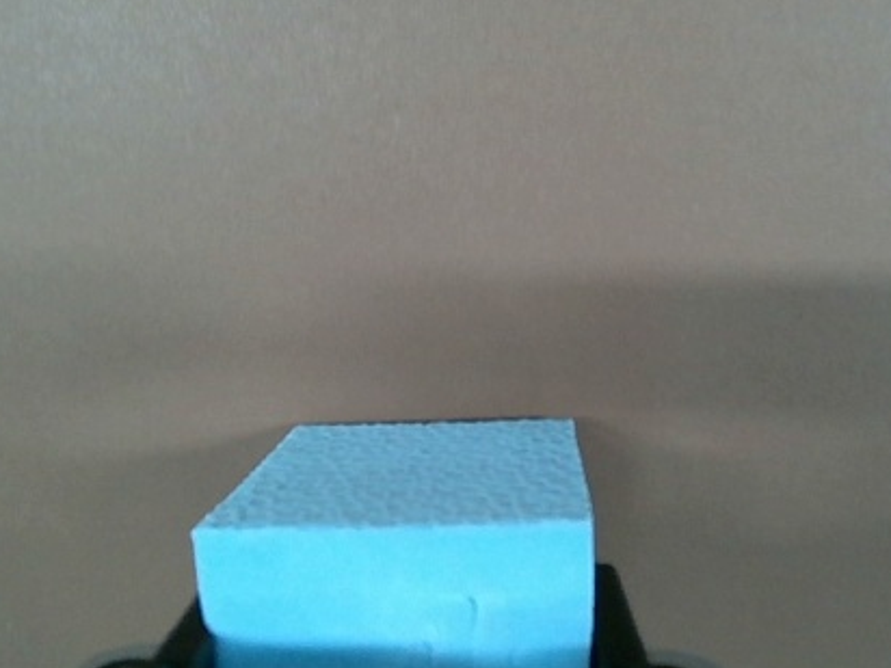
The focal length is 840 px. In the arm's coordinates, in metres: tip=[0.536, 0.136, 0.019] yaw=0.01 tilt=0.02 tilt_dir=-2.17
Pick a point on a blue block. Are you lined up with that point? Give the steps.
Blue block: pixel (392, 576)
Spot straight below the gripper: (424, 604)
Gap right in the image ≈ -0.002 m
Gap up in the image ≈ 0.023 m
Image right, in the arm's axes = (cos(yaw), sin(yaw)) = (cos(0.01), sin(0.01)) = (1.000, 0.010)
Image up, in the arm's axes = (-sin(yaw), cos(yaw)) = (-0.010, 1.000)
Move = gap right · image right + gap up · image up = -0.002 · (1.000, 0.010) + 0.023 · (-0.010, 1.000) = (-0.002, 0.023) m
Goal = tip + move = (0.536, 0.136) + (-0.002, 0.023) = (0.534, 0.159) m
Length of the move = √((-0.002)² + 0.023²) = 0.023 m
Lined up (within 0.02 m)? 0.023 ≥ 0.02, so no
